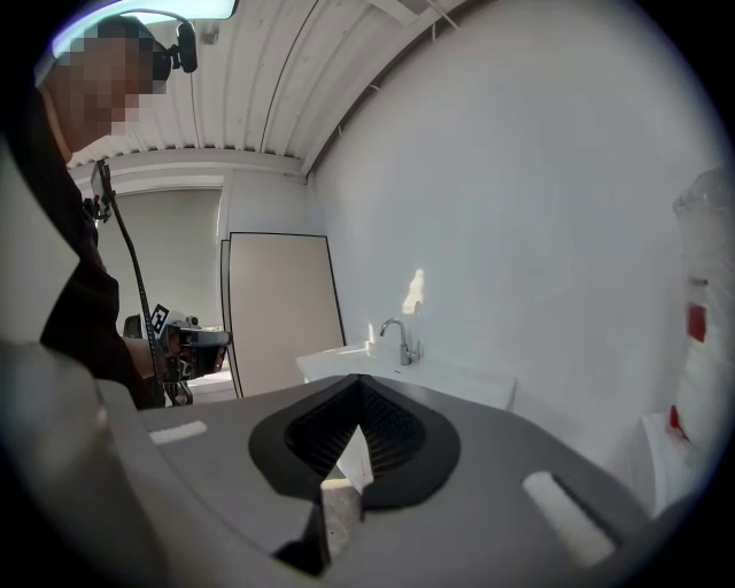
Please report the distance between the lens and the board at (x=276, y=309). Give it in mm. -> 1308
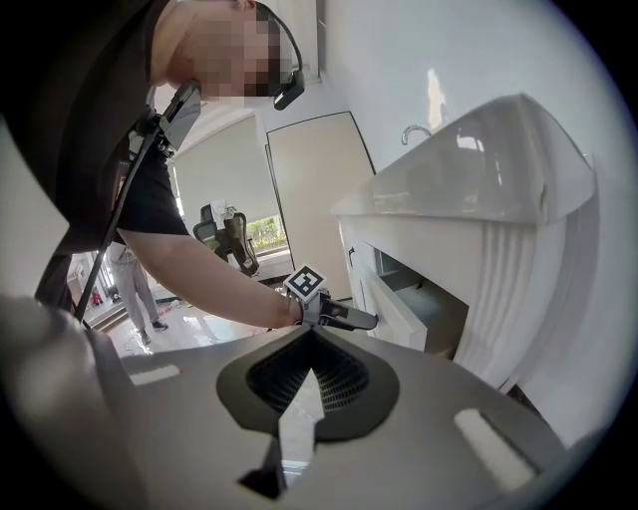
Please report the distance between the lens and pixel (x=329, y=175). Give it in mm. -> 1264
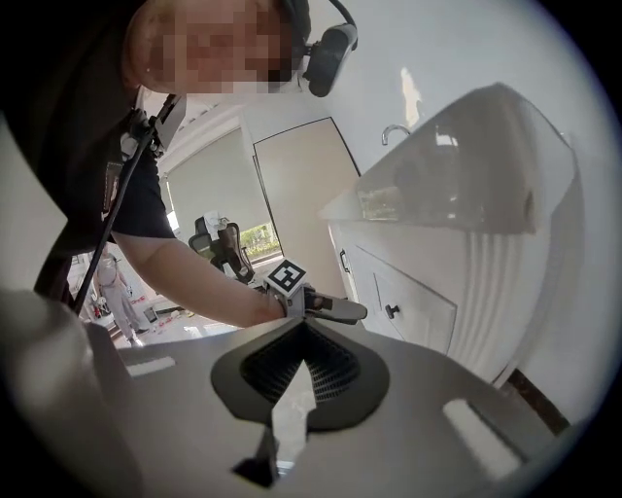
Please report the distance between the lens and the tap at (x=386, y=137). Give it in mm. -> 464
